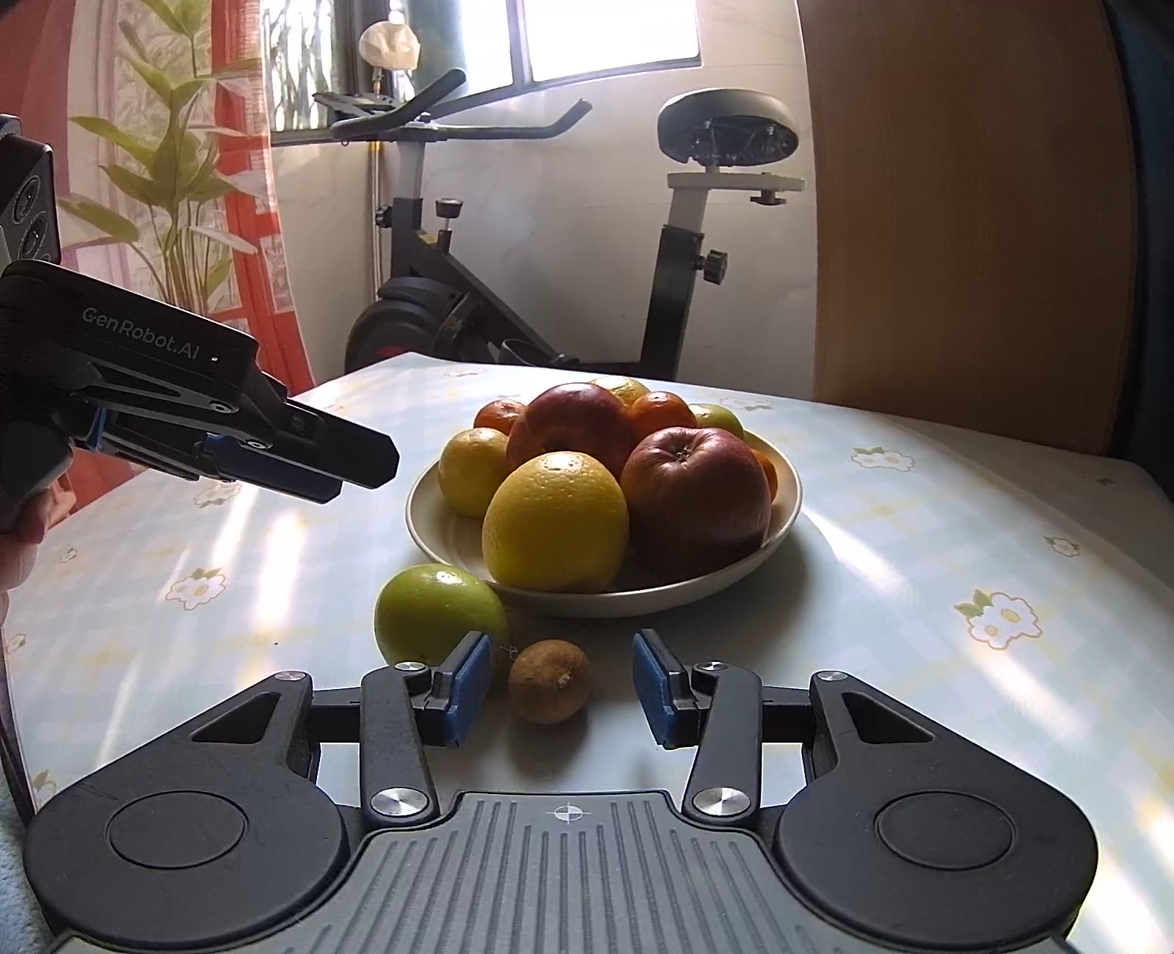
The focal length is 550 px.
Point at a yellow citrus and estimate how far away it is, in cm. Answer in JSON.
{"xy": [555, 521], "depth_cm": 19.5}
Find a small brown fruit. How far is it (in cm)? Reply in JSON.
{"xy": [551, 690], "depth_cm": 16.5}
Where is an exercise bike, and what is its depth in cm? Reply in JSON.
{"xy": [668, 244], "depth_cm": 75.9}
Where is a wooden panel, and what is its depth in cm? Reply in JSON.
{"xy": [954, 219], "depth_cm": 31.6}
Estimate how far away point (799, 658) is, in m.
0.187
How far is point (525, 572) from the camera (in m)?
0.198
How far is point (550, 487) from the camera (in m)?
0.201
